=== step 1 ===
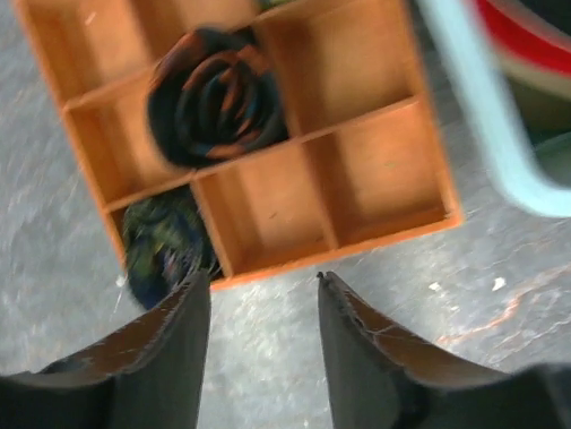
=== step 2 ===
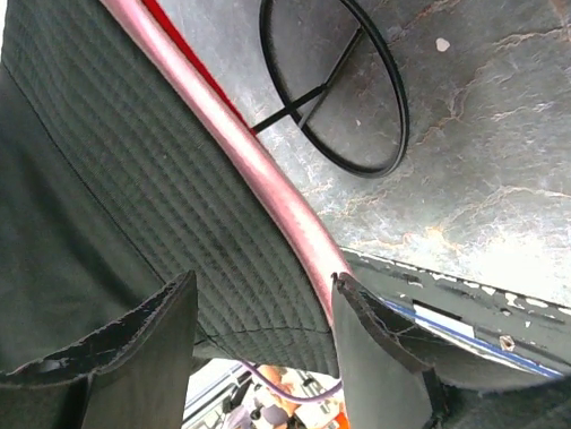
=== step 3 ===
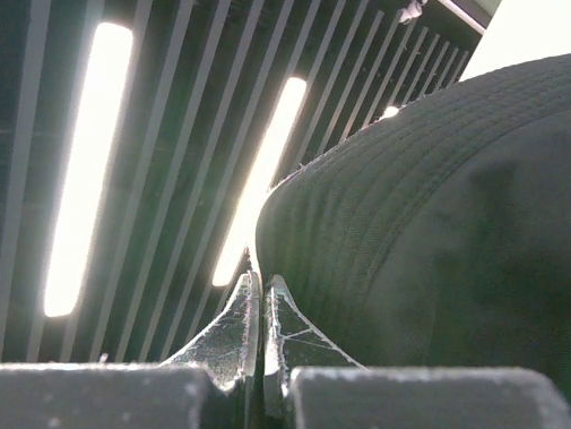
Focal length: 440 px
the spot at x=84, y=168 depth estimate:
148.3 centimeters
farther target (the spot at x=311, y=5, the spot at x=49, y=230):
the spot at x=311, y=5
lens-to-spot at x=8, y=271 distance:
152.6 centimeters
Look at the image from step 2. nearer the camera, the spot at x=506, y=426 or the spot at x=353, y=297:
the spot at x=506, y=426
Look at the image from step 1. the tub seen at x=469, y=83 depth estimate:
19.4 centimeters
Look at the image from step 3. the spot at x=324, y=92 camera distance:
219.4 centimeters
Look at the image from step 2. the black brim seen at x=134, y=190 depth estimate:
15.7 centimeters
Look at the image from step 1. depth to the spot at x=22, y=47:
39.0 centimeters
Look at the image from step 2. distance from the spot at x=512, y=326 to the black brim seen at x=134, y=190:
25.3 centimeters
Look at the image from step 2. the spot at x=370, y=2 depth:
22.5 centimeters
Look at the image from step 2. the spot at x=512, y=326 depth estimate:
28.6 centimeters
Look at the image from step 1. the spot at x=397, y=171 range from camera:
34.5 centimeters
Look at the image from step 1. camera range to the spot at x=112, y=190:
36.6 centimeters
